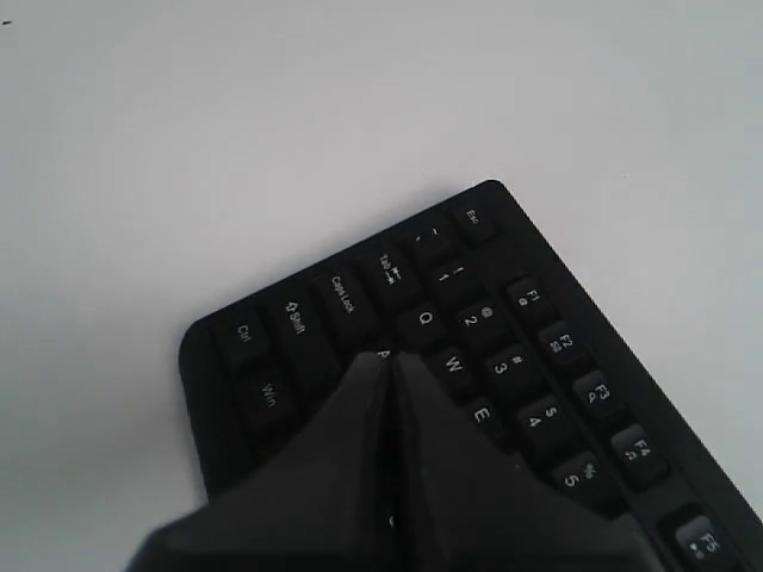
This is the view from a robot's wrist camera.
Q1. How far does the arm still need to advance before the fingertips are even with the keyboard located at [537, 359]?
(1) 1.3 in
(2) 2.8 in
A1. 2

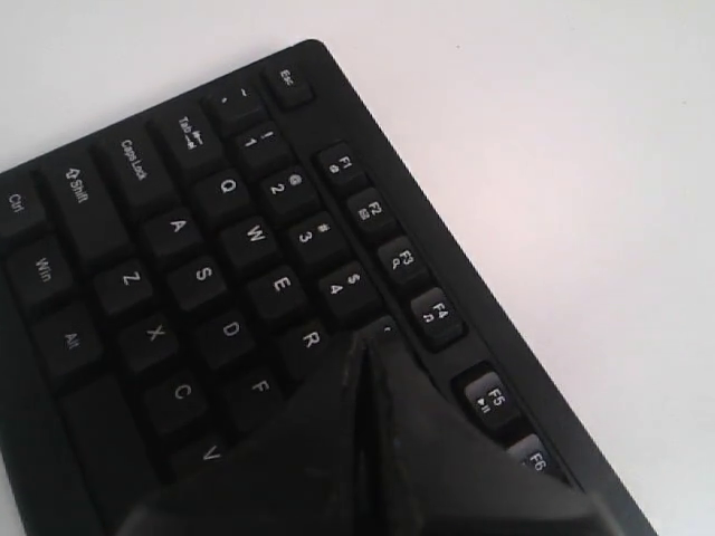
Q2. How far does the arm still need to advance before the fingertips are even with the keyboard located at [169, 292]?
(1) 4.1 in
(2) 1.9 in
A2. 2

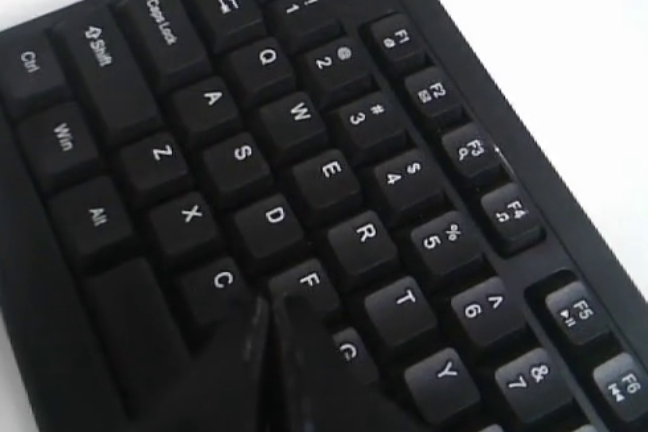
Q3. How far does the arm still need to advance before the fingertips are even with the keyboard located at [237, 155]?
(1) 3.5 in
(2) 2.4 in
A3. 2

